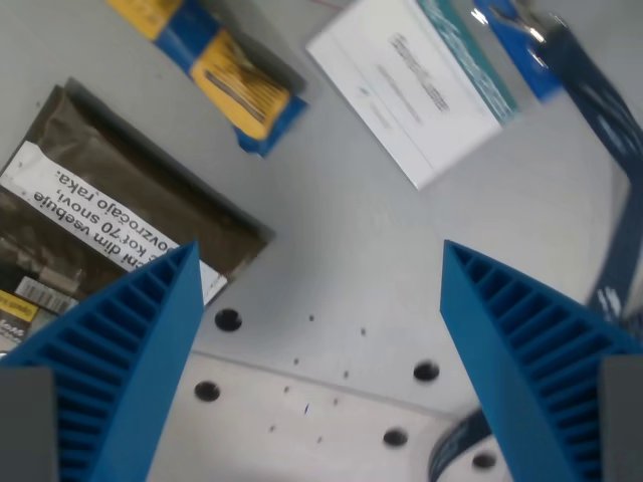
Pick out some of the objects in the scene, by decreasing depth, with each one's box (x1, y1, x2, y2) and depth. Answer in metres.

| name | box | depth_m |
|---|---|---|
| dark blue lanyard | [428, 410, 491, 482] | 0.427 |
| brown tobacco pouch | [0, 87, 265, 300] | 0.358 |
| dark blue lanyard | [535, 26, 643, 322] | 0.342 |
| blue yellow snack wrapper | [108, 0, 306, 156] | 0.315 |

